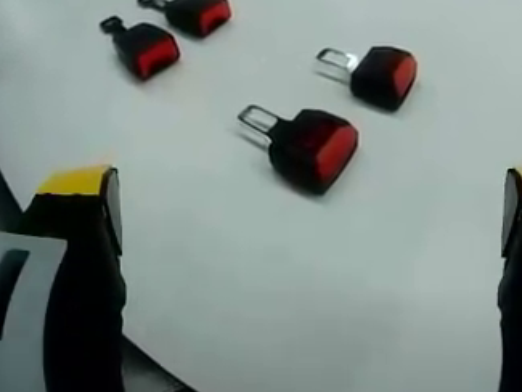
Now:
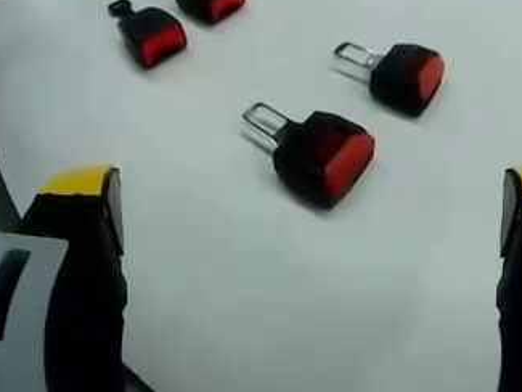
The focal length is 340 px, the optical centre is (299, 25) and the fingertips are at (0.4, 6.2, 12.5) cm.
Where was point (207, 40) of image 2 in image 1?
[198, 52]
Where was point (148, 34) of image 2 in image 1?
[143, 48]
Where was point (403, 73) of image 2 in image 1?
[380, 72]
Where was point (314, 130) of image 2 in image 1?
[303, 126]
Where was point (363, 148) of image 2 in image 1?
[349, 139]
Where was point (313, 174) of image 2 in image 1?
[307, 163]
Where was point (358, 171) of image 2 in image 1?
[345, 160]
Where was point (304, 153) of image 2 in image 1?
[296, 145]
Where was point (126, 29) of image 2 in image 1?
[120, 44]
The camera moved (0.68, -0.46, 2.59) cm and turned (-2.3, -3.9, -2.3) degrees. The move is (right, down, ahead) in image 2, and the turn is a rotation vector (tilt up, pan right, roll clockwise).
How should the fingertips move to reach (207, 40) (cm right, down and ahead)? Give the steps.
Match in image 1: (198, 52)
Lens distortion: too large to triangulate
Estimated depth ≈ 32.4 cm
Right of the camera ≈ -9.0 cm
Down from the camera ≈ 1.6 cm
Offset = (right, down, depth) − fingertips = (-9.0, 1.6, 32.4) − (0.4, 6.2, 12.5) = (-9.4, -4.6, 19.9) cm
Is that point where the fingertips would close? no
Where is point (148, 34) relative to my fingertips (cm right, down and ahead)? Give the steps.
Match in image 1: (143, 48)
Lens distortion: too large to triangulate
Estimated depth ≈ 28.5 cm
Right of the camera ≈ -13.6 cm
Down from the camera ≈ 0.9 cm
Offset = (right, down, depth) − fingertips = (-13.6, 0.9, 28.5) − (0.4, 6.2, 12.5) = (-14.0, -5.3, 16.0) cm
Is that point where the fingertips would close? no
